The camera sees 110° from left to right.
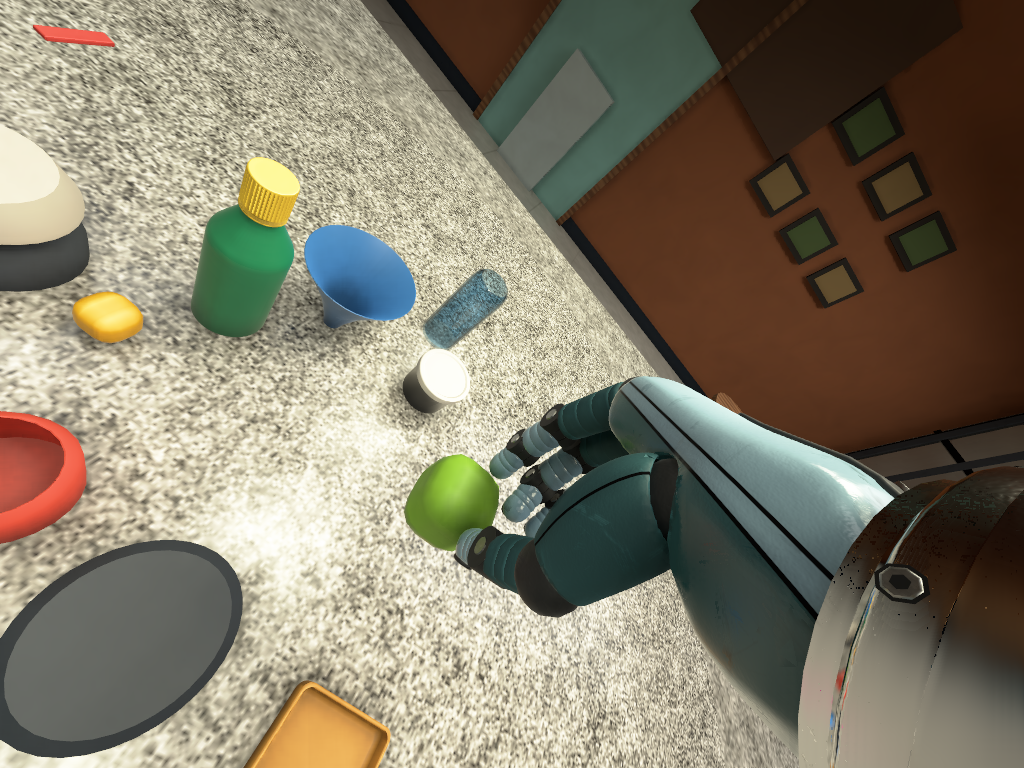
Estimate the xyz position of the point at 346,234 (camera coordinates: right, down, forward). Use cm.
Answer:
(-17.9, -16.1, 39.1)

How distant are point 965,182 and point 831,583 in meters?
4.279

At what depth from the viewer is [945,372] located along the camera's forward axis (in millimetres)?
3261

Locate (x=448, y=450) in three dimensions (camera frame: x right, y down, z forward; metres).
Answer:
(-0.084, 0.088, 0.478)

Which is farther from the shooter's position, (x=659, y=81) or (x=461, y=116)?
(x=461, y=116)

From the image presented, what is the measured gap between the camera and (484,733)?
1.203 ft

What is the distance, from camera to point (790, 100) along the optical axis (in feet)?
8.414

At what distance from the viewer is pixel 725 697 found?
668mm

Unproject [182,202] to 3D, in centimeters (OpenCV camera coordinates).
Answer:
(-34.6, -19.1, 38.0)

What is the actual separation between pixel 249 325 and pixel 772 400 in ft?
15.683

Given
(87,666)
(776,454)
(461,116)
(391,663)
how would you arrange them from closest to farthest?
(776,454), (87,666), (391,663), (461,116)

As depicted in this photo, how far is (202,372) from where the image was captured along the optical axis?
0.331 metres

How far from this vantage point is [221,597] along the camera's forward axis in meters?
0.268

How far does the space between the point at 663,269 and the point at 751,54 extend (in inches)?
61.99

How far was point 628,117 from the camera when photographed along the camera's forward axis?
9.626 ft

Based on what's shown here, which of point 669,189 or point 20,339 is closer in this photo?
point 20,339

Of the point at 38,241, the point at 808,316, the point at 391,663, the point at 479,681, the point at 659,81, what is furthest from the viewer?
the point at 808,316

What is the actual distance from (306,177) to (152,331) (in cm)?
30.8

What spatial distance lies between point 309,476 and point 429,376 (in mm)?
163

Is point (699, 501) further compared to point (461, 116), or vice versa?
point (461, 116)

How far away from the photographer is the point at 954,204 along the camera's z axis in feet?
8.628

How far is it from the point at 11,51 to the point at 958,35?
4.117 metres

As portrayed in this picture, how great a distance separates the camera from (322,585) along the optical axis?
32.6 centimetres
